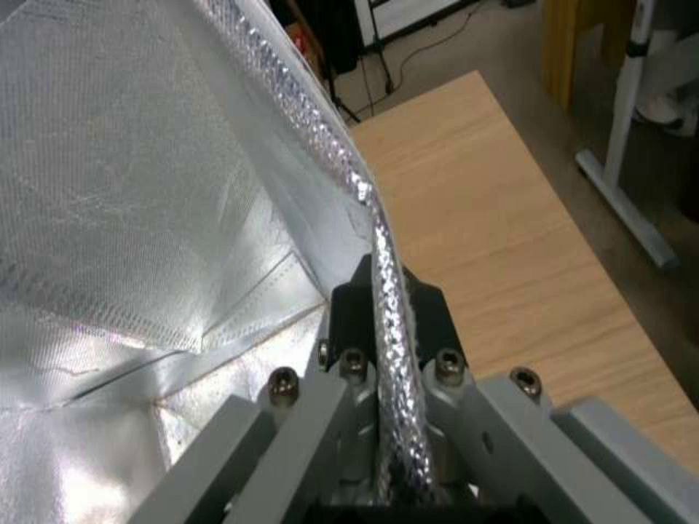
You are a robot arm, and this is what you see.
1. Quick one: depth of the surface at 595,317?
About 368 millimetres.
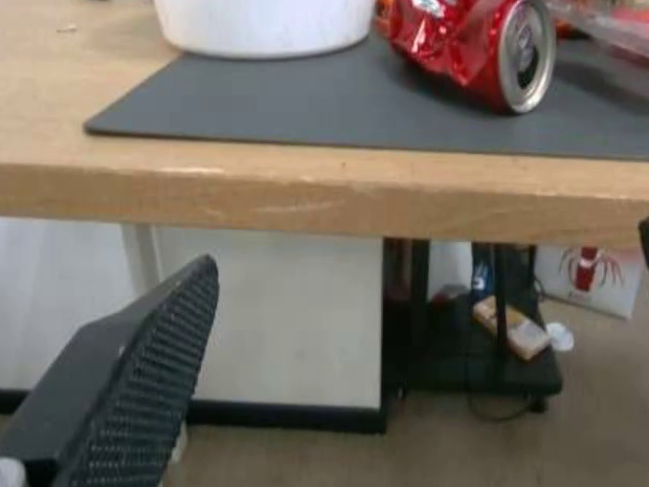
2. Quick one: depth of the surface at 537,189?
About 228 millimetres.
